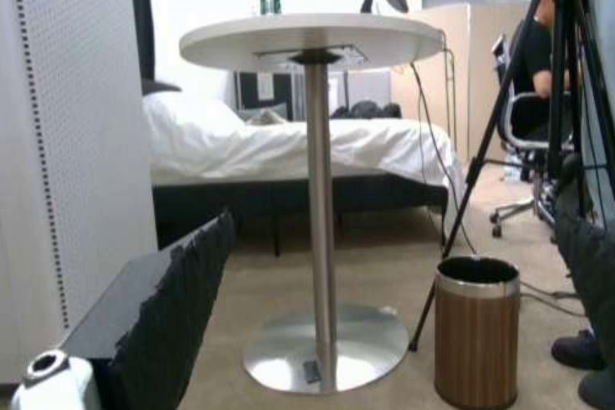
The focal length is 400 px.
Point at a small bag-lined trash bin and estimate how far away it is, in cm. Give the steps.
Position in the image: (476, 311)
Edges: (435, 334), (517, 335)
Span in the image = √((517 - 435)² + (335 - 334)²) = 82 px
Real span ≈ 19.0 cm
Depth = focal length · real span / span in the image = 400 · 19.0 / 82 = 92.7 cm
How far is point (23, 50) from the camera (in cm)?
97.3
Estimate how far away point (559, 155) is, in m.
1.053
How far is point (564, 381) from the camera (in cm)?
103.7
